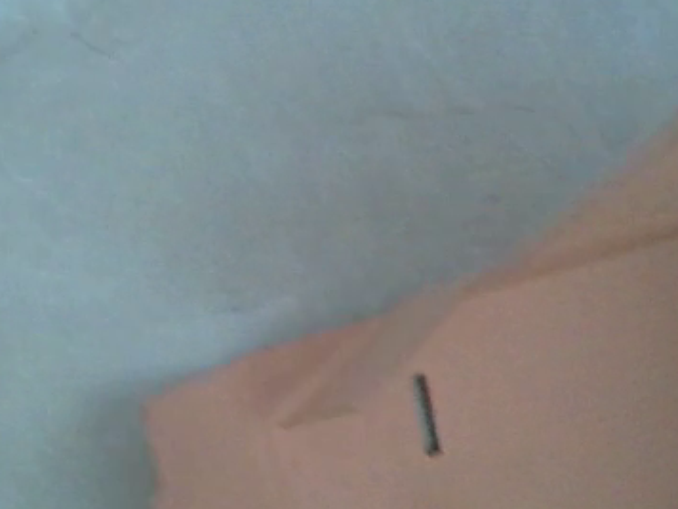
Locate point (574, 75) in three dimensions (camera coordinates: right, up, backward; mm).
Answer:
(70, 54, -236)

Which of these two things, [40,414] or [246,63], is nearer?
[40,414]

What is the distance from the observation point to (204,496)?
6.38 inches

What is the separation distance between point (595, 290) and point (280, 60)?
115mm

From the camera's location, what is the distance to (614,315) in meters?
0.231

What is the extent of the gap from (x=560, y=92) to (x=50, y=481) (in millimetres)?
178

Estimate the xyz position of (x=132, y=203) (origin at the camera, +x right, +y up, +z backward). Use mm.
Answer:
(-46, 11, -163)

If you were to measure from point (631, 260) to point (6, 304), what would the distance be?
18.1cm

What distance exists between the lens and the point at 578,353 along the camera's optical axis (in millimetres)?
222

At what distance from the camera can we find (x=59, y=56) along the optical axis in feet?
0.521

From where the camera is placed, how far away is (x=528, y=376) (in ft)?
0.694

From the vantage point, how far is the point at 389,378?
190mm

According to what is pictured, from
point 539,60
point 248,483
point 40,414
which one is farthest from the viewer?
point 539,60

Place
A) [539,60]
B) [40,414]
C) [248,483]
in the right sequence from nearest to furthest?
[40,414] → [248,483] → [539,60]

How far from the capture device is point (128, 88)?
166 mm

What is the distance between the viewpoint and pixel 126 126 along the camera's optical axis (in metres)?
0.164

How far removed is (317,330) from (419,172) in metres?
0.053

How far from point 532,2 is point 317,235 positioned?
0.344 feet

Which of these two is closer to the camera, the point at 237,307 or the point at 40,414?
the point at 40,414

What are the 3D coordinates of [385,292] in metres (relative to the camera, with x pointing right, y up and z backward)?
(0.011, -0.010, -0.192)

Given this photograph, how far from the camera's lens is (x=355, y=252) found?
190 millimetres

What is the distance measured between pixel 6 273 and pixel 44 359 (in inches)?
0.77
